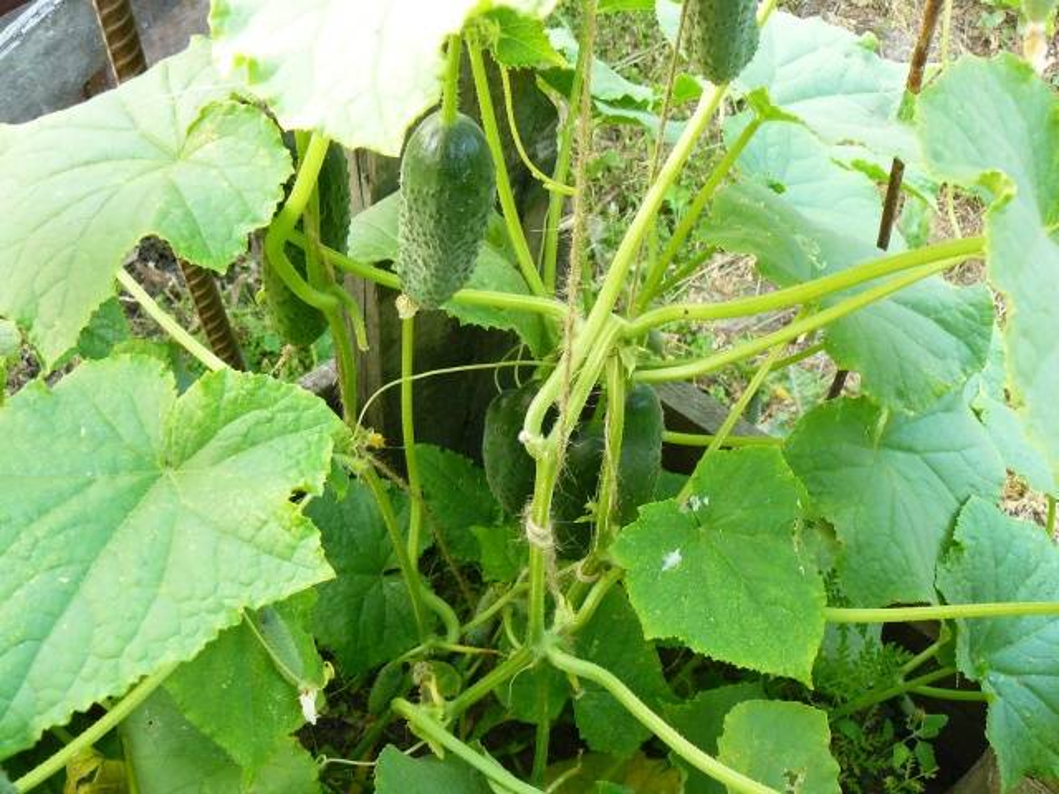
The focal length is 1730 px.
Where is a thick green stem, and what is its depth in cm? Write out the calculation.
Location: (811, 286)
Endpoints: (626, 333), (983, 243)
Size in the image = sqrt((983 - 626)^2 + (333 - 243)^2) = 368 px
Physical size: about 16.2 cm
Depth = focal length * physical size / size in the image = 1730 * 16.2 / 368 = 76.2 cm
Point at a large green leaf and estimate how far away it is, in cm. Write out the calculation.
Location: (838, 239)
Endpoints: (742, 156), (960, 384)
Size in the image = sqrt((960 - 742)^2 + (384 - 156)^2) = 315 px
Physical size: about 15.8 cm
Depth = focal length * physical size / size in the image = 1730 * 15.8 / 315 = 86.8 cm
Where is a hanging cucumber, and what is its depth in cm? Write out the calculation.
Location: (330, 234)
Endpoints: (285, 341), (340, 146)
Size in the image = sqrt((340 - 285)^2 + (341 - 146)^2) = 203 px
Physical size: about 9.5 cm
Depth = focal length * physical size / size in the image = 1730 * 9.5 / 203 = 81.0 cm
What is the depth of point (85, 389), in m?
0.72
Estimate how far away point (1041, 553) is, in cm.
89.3
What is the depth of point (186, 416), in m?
0.71
